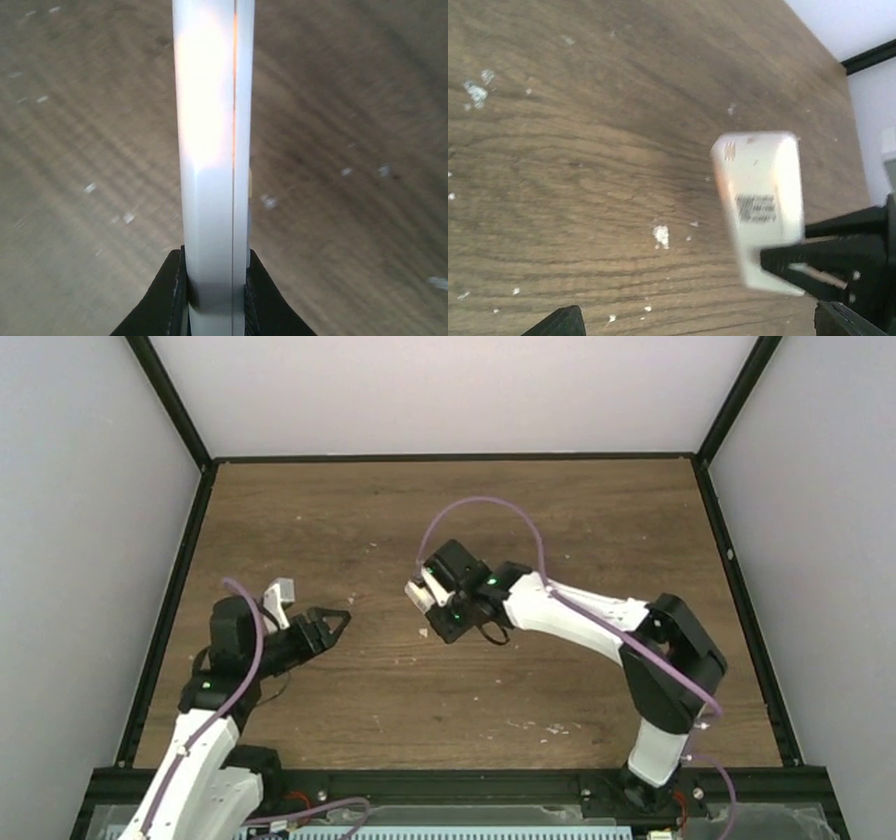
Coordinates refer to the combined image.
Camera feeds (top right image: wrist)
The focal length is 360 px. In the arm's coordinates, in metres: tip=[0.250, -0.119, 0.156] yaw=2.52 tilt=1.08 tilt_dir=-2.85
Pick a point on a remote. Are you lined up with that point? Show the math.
Remote: at (759, 208)
Going straight down, the gripper lands at: (486, 322)
Gap right in the image ~ 0.123 m
Gap up in the image ~ 0.071 m
Image right, in the arm's axes = (cos(yaw), sin(yaw)) = (cos(2.52), sin(2.52)) = (-0.813, 0.582)
Image up, in the arm's axes = (-sin(yaw), cos(yaw)) = (-0.582, -0.813)
Move = gap right * image right + gap up * image up = 0.123 * (-0.813, 0.582) + 0.071 * (-0.582, -0.813) = (-0.141, 0.014) m
New position = tip + move = (0.250, -0.119) + (-0.141, 0.014) = (0.109, -0.105) m
Distance to move = sqrt((-0.141)**2 + 0.014**2) = 0.142 m
Lined up (within 0.02 m)? 0.142 >= 0.02, so no
